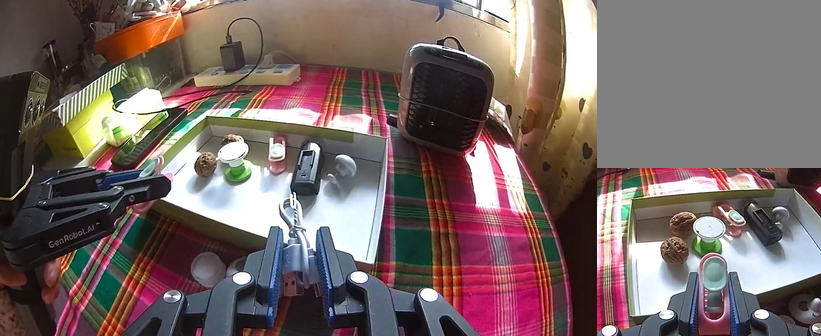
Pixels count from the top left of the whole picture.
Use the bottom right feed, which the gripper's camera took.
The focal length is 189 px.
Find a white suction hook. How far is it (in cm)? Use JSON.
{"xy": [809, 308], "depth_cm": 15.3}
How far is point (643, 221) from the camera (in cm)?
23.6
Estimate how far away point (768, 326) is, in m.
0.070
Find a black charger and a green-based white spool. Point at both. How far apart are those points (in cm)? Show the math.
Black charger: pixel (763, 223), depth ≈ 23.2 cm
Green-based white spool: pixel (708, 236), depth ≈ 19.0 cm
Offset across the image ≈ 6.9 cm
Depth offset = 23.2 − 19.0 = 4.2 cm
Total distance = √(offset across the image² + depth offset²) = √(6.9² + 4.2²) = 8.1 cm
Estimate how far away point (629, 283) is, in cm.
13.7
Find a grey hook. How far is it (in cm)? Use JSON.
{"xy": [780, 214], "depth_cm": 25.4}
